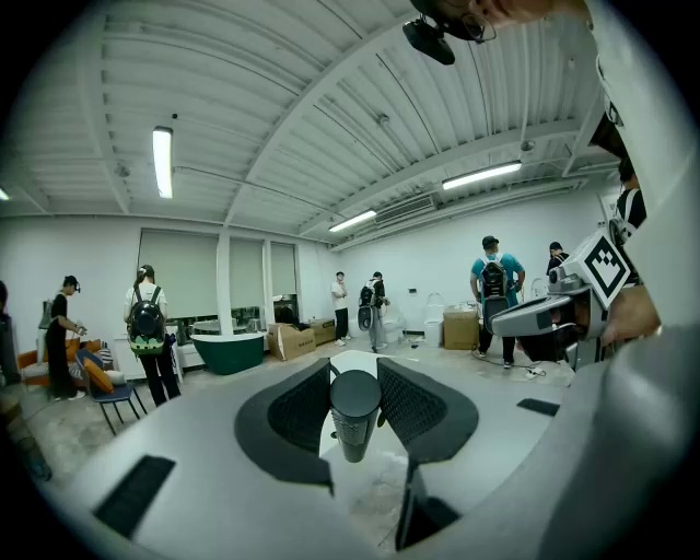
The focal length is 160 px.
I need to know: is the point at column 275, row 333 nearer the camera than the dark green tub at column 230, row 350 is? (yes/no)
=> No.
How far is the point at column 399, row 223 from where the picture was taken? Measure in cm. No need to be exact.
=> Approximately 328 cm.
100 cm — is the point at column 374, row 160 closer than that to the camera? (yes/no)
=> No.
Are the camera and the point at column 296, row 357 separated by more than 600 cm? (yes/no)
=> No.
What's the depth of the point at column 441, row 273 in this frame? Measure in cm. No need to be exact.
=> Approximately 322 cm.
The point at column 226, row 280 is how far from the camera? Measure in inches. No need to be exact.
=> Approximately 106 in.
